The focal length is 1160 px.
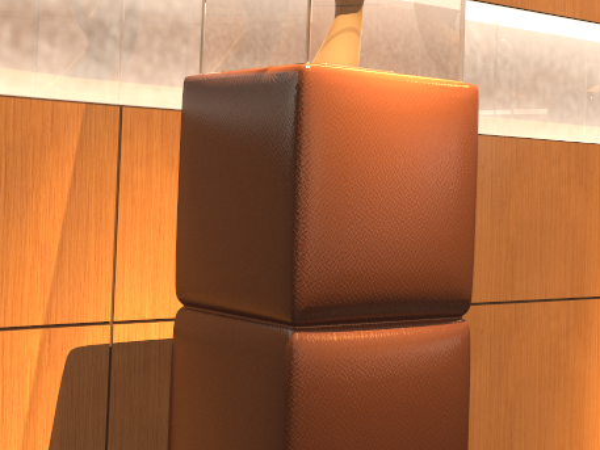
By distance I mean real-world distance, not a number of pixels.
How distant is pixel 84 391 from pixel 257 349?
717mm

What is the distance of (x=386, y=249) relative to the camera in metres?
2.25

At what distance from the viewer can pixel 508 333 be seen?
141 inches

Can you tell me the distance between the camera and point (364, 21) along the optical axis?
7.39 feet

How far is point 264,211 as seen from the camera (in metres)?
2.22

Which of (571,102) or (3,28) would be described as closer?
(3,28)

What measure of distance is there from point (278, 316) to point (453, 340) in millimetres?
397

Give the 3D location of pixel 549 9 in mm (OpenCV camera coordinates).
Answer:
(795, -689, 3638)

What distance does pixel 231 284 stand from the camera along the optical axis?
232 centimetres

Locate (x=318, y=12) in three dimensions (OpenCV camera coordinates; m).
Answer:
(0.03, -0.40, 2.19)

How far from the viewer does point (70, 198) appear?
2.76 m

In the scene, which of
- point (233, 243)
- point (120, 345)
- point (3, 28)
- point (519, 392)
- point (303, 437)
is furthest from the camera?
point (519, 392)

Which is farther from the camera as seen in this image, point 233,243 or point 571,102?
point 571,102

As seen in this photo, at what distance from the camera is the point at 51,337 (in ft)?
9.04

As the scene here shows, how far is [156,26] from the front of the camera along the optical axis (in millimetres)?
2871

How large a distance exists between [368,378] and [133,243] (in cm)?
85

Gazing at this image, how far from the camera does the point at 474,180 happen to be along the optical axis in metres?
2.39

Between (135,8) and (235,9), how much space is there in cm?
52

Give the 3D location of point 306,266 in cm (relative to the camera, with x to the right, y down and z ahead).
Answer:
(1, 8, 216)

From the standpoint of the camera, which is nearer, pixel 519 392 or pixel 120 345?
pixel 120 345

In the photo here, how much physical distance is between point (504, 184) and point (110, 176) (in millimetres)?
1303

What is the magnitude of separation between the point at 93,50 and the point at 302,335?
99cm

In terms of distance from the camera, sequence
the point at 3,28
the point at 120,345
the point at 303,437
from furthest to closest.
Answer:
the point at 120,345 → the point at 3,28 → the point at 303,437
